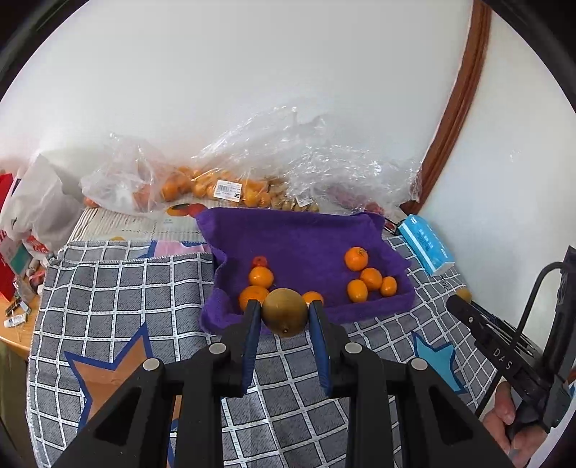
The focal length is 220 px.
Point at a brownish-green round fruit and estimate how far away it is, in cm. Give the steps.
Location: (284, 309)
Edge pixels: (269, 329), (301, 296)
Apparent size = sqrt((301 - 269)**2 + (329 - 296)**2) = 46 px
Physical size ~ 2.5 cm
Depth = focal length * physical size / apparent size = 220 * 2.5 / 46 = 12.0 cm
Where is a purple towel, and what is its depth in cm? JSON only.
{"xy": [305, 247], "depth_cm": 39.3}
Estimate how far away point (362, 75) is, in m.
0.390
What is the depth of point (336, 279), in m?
0.354
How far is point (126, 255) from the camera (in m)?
0.280
